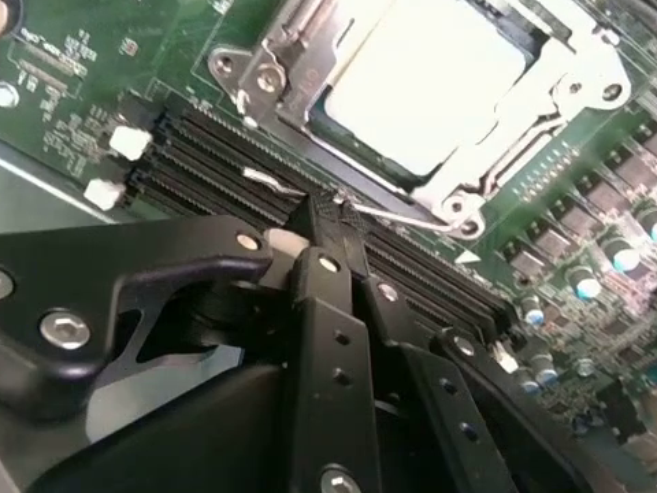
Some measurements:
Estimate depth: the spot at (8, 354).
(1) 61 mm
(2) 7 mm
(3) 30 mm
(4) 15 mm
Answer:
(1)
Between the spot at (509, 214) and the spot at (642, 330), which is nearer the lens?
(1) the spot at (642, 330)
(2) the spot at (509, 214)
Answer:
(2)
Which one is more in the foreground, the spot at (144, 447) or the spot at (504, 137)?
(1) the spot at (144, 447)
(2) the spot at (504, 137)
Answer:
(1)
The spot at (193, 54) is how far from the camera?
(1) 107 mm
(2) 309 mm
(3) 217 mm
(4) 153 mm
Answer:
(4)
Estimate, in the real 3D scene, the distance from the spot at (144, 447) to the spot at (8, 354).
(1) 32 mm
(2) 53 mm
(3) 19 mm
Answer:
(3)
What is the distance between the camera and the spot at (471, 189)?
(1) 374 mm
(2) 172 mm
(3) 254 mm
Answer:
(2)
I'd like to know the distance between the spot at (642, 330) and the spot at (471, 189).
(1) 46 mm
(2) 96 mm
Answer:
(2)
